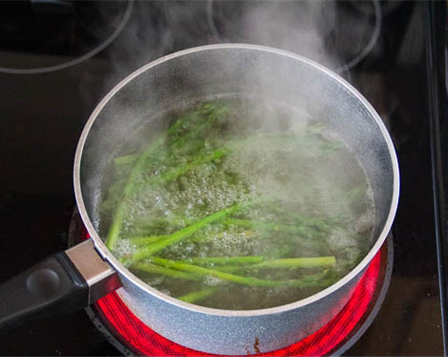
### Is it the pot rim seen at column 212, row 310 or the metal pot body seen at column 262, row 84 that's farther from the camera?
the metal pot body

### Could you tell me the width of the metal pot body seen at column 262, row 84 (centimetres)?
approx. 20.4 centimetres

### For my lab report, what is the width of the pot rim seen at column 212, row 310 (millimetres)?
approx. 191 millimetres

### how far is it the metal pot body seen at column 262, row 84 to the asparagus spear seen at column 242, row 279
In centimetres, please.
approx. 15.3 centimetres

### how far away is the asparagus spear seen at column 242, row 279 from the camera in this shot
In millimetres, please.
approx. 660 millimetres

